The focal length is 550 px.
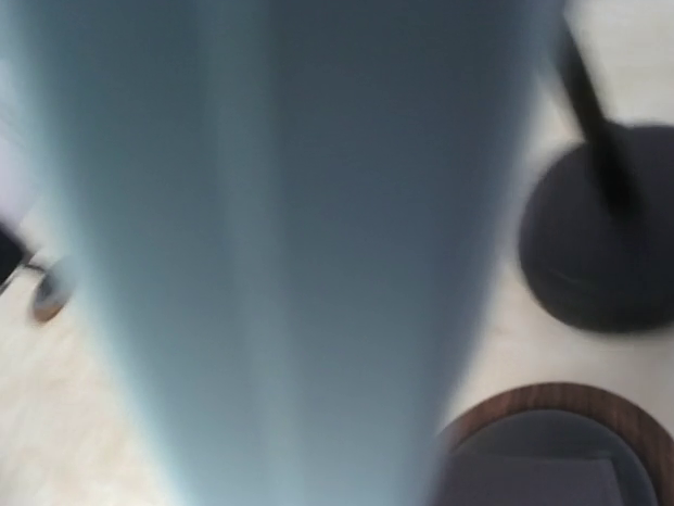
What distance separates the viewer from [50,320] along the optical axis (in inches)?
21.12

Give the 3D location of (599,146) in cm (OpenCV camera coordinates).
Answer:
(10.3, -4.2, 20.4)

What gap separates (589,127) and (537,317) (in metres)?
0.089

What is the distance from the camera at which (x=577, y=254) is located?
0.755ft

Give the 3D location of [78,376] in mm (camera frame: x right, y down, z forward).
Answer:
(-220, 105, 441)

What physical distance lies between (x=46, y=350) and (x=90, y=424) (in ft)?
0.514

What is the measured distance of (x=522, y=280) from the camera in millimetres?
257

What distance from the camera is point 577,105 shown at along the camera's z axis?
0.192 metres

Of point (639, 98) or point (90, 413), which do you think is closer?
point (639, 98)

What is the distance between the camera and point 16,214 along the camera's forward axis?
841 mm

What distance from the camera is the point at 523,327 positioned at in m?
0.243

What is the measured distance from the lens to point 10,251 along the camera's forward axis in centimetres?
50.3

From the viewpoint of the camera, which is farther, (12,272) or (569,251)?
(12,272)

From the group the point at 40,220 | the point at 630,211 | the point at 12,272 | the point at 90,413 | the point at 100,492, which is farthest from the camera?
the point at 40,220

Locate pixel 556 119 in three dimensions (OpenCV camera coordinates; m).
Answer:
(0.127, -0.077, 0.304)

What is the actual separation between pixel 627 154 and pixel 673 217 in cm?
4.2

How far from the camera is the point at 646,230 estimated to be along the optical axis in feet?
0.707

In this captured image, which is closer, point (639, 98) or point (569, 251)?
point (569, 251)

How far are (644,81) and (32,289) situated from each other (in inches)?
25.92

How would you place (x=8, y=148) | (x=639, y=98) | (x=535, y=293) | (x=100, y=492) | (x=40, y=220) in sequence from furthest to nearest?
(x=8, y=148) > (x=40, y=220) > (x=100, y=492) > (x=639, y=98) > (x=535, y=293)

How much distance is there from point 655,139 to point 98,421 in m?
0.402

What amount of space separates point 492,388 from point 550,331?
3.6 centimetres

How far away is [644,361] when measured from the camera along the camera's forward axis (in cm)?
20.2
